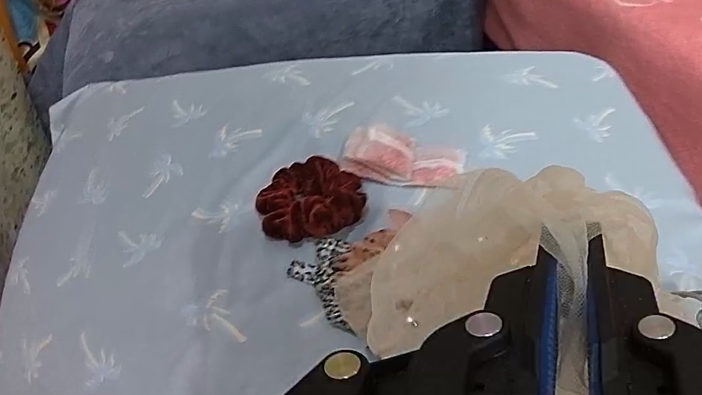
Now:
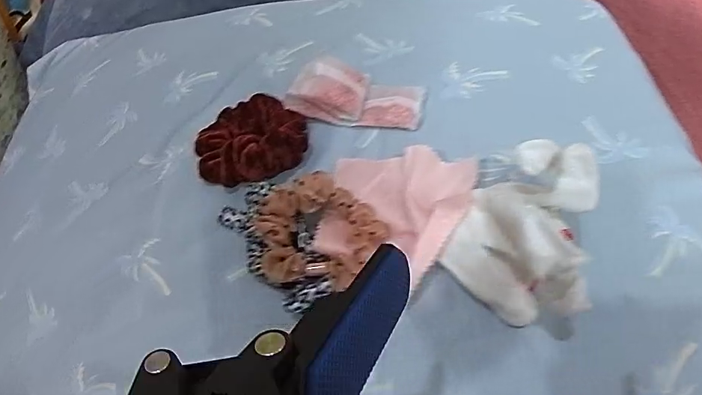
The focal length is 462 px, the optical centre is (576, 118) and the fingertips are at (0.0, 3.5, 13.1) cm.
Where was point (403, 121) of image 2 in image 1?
[450, 181]
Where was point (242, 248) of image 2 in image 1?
[315, 298]
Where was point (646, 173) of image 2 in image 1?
[661, 221]
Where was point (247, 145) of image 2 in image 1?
[313, 206]
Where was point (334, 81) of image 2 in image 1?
[386, 146]
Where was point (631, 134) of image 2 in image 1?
[646, 188]
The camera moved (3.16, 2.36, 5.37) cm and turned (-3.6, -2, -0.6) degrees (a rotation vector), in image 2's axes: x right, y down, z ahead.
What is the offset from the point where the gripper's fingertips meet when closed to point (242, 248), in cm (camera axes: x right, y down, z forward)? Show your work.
In image 1: (315, 298)
Lens distortion: too large to triangulate
Depth by eye ≈ 21.0 cm
Right of the camera ≈ -19.6 cm
Down from the camera ≈ 7.6 cm
From the fingertips = (right, down, depth) - fingertips = (-19.6, 7.6, 21.0) - (0.0, 3.5, 13.1) = (-19.6, 4.1, 7.9) cm
Is that point where the fingertips would close? no
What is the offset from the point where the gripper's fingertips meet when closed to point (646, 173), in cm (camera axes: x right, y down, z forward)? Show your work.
In image 1: (661, 221)
Lens distortion: small
Without the rotation = (661, 221) rotated by (3.6, 2, 0.6) degrees = (676, 192)
Parallax in x = 676 - 646 = 30 px
Pixels from centre = 676 - 576 = 100 px
Depth = (focal length · move right - pixels from centre · move ahead) / parallax = (462 · 3.16 - 100 · 5.37) / 30 = (1459.92 - 537) / 30 = 922.92 / 30 = 30.8 cm
Right of the camera = (x - centre x) · depth / focal length = (646 - 576) · 30.8 / 462 = 4.7 cm
Down from the camera = (y - centre y) · depth / focal length = (173 - 118) · 30.8 / 462 = 3.7 cm
From the fingertips = (right, down, depth) - fingertips = (4.7, 3.7, 30.8) - (0.0, 3.5, 13.1) = (4.7, 0.2, 17.7) cm
Is that point where the fingertips would close? no
